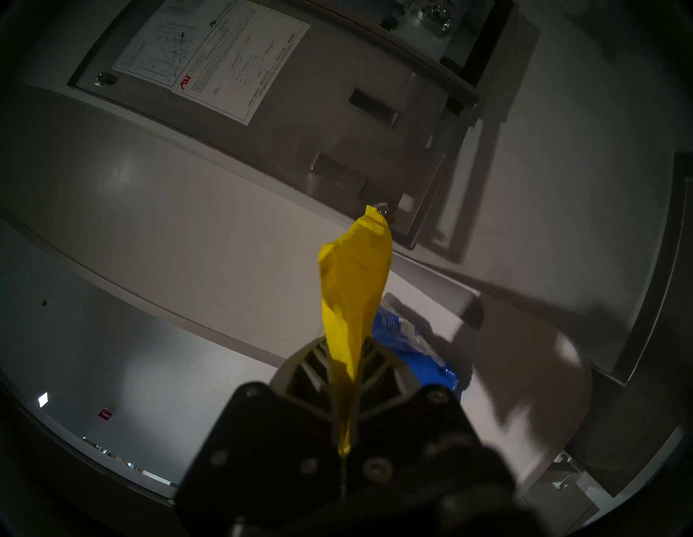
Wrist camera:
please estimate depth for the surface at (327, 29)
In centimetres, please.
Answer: Roughly 37.6 centimetres.
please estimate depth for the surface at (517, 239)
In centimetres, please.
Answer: Roughly 51.0 centimetres.
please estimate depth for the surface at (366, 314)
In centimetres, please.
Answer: Roughly 11.9 centimetres.
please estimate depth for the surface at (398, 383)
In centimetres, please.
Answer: Roughly 8.7 centimetres.
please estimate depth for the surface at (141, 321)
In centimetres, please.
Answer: Roughly 209.3 centimetres.
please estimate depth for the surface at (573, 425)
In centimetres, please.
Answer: Roughly 12.8 centimetres.
